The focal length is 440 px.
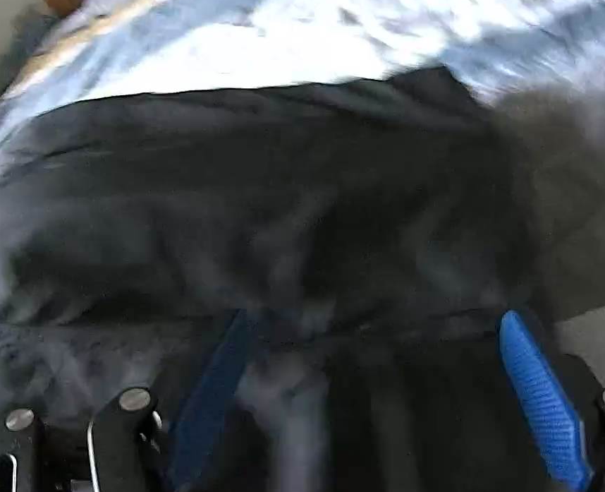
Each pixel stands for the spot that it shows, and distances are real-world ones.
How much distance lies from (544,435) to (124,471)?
0.080 meters

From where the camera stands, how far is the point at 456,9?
1.178ft

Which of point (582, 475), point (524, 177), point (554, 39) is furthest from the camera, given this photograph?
point (554, 39)

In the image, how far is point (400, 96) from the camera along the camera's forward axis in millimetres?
212

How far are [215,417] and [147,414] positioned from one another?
1.8 centimetres

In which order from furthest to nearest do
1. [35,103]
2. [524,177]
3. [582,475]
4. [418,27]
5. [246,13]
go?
[35,103] → [246,13] → [418,27] → [524,177] → [582,475]

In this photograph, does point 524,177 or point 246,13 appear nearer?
point 524,177

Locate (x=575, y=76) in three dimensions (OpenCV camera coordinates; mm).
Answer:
(196, -121, 251)

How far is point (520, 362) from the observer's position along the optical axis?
9.3 cm

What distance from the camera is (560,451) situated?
6.4 centimetres

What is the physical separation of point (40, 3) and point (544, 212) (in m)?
2.026

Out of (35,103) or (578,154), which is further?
(35,103)

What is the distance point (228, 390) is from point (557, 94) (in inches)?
11.13

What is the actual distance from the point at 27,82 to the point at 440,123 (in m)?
1.350

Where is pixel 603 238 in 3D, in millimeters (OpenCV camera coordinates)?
(157, 0, 188)

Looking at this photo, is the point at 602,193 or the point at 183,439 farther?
the point at 602,193

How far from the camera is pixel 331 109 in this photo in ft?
0.708

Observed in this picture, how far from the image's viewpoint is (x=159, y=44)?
66.6 cm

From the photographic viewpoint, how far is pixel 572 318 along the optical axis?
0.587 feet

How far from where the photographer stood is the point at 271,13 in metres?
0.538

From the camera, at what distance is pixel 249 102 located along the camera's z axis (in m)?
0.226

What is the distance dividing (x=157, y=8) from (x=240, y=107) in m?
0.821

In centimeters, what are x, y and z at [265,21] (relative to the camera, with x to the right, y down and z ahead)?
(-5.9, -29.9, 52.8)
